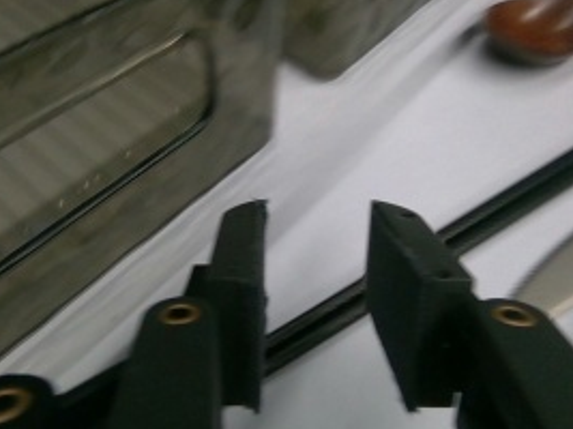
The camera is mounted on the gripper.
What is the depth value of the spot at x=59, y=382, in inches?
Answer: 5.0
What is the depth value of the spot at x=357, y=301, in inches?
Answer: 5.7
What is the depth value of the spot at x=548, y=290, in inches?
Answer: 5.8
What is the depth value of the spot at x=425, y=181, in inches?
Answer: 6.8
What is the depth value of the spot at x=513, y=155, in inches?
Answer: 7.1
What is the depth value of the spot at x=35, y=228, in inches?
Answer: 4.5
